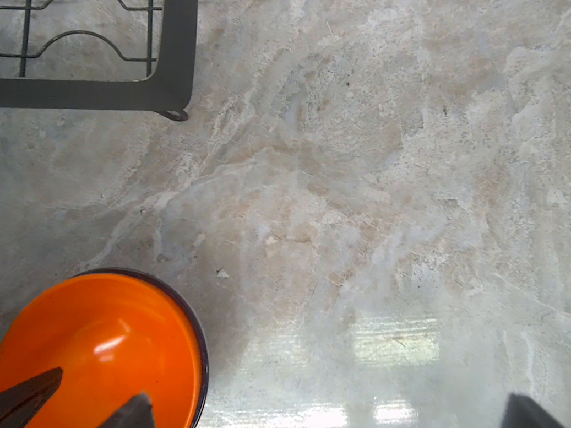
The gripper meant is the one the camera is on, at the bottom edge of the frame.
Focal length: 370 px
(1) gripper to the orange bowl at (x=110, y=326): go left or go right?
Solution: left
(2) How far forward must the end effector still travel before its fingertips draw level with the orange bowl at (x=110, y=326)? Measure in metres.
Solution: 0.116 metres
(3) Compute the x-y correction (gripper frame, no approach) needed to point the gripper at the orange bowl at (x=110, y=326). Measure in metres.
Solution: left: 0.136 metres, down: 0.082 metres
